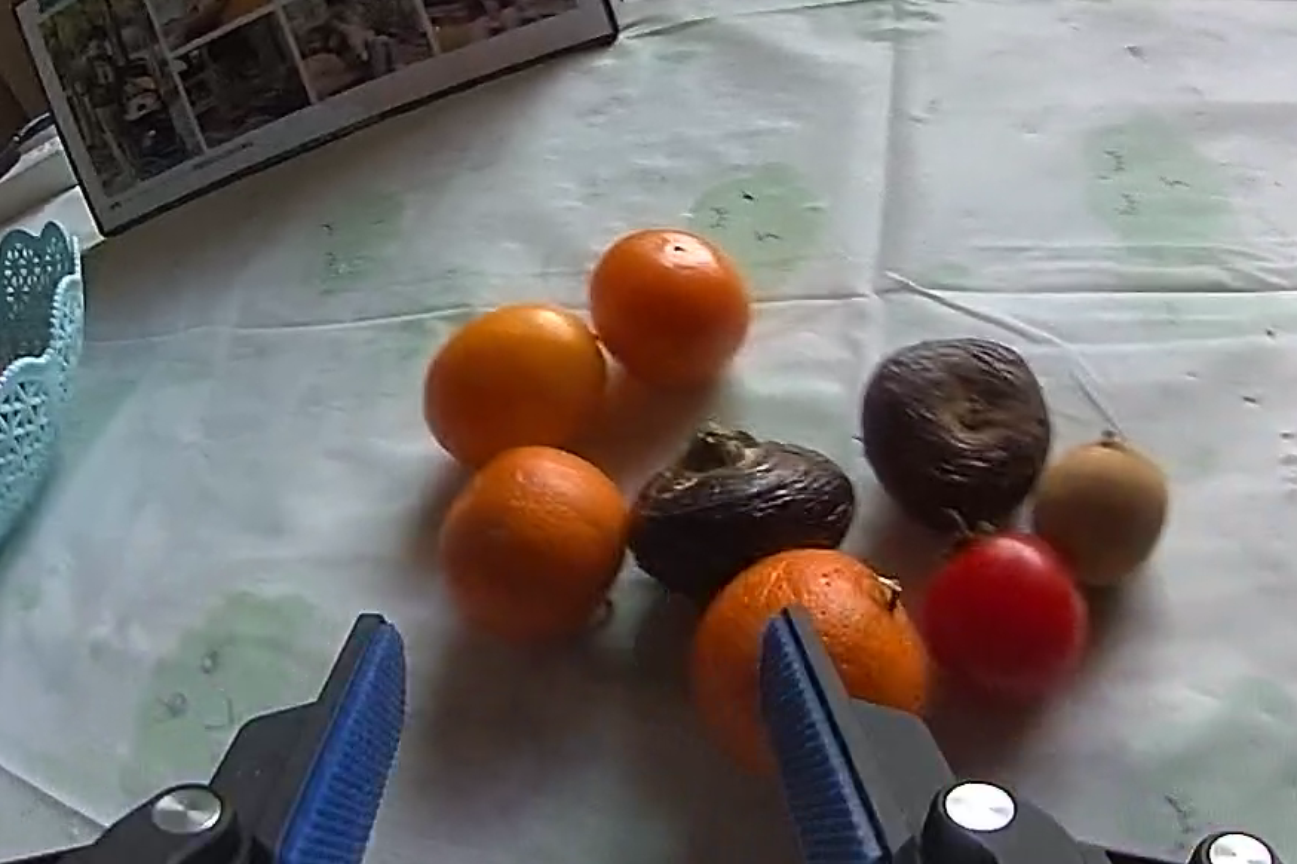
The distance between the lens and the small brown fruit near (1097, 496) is 0.140 meters.
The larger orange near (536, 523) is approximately 0.034 meters in width.
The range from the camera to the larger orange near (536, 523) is 0.166 meters.
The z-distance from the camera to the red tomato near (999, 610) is 0.132 meters.
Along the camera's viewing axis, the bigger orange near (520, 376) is 0.202 meters out.
